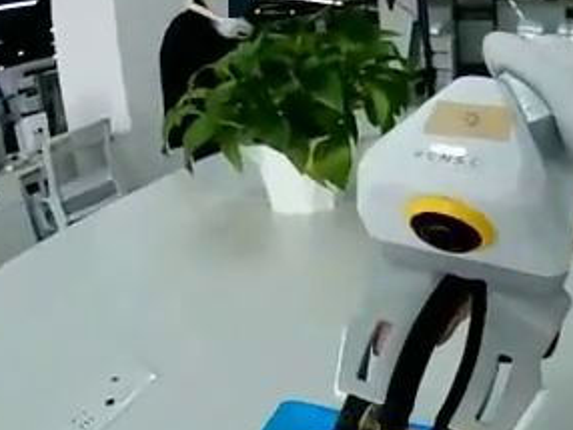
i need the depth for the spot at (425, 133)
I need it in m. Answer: 0.111 m
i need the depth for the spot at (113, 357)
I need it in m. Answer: 0.415 m
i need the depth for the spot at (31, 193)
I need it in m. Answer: 2.279 m
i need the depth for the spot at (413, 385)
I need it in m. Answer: 0.149 m
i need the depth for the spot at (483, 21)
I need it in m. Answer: 5.132 m
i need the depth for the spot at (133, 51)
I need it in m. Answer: 2.783 m
